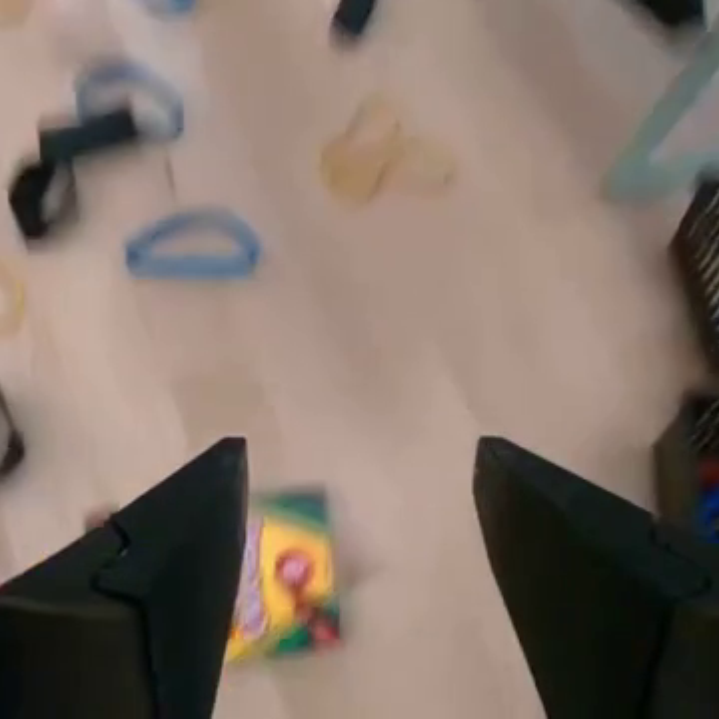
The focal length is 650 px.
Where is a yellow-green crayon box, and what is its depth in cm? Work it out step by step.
Position in the image: (286, 598)
Opposite edges: (282, 492), (282, 654)
Size in pixels = 654 - 492 = 162 px
True size ≈ 7.2 cm
Depth = focal length · true size / size in pixels = 650 · 7.2 / 162 = 28.9 cm
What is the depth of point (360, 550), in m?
0.313
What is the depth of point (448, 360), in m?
0.353
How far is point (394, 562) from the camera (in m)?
0.312
